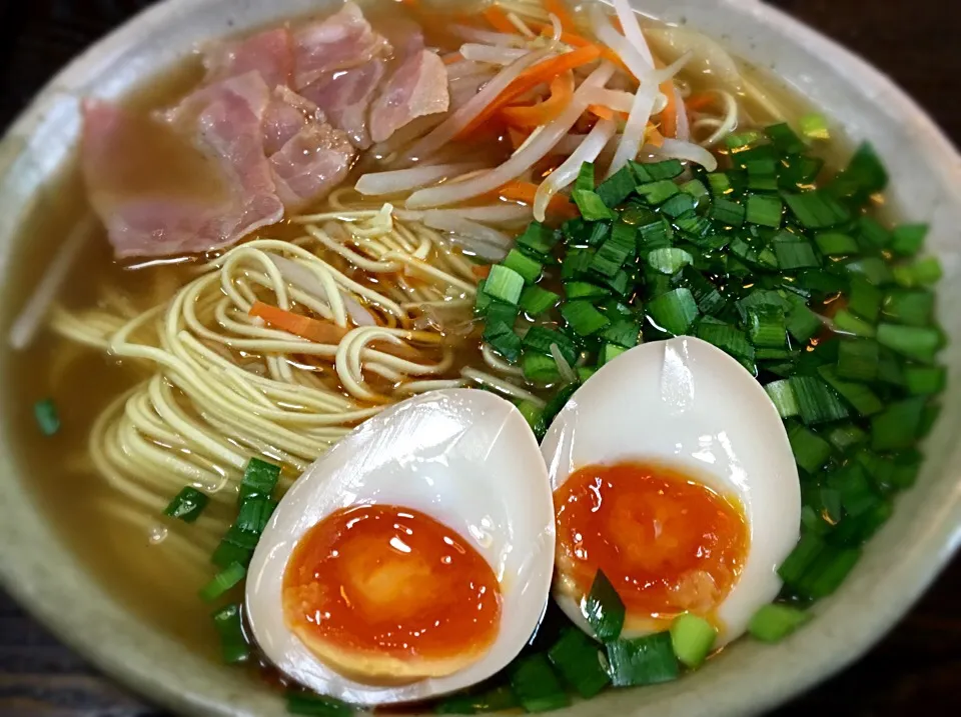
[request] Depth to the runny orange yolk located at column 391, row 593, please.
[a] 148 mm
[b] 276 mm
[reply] [a]
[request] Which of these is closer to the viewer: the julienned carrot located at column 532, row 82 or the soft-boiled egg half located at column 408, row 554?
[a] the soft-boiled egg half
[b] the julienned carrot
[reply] [a]
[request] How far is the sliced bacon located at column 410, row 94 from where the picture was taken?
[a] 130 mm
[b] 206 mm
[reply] [b]
